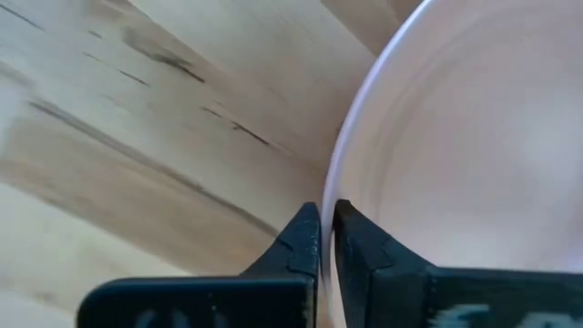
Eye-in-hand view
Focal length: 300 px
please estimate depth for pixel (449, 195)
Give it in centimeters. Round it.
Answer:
Roughly 15 cm from the viewpoint.
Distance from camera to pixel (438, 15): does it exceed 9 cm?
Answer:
yep
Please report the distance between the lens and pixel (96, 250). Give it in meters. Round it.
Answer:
Pixel (96, 250) sits about 0.14 m away.
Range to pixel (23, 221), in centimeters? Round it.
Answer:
The depth is 13 cm.
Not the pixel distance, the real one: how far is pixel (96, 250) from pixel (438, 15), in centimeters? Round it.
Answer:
That's roughly 18 cm.
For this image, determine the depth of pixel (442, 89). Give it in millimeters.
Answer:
It's roughly 132 mm from the lens.
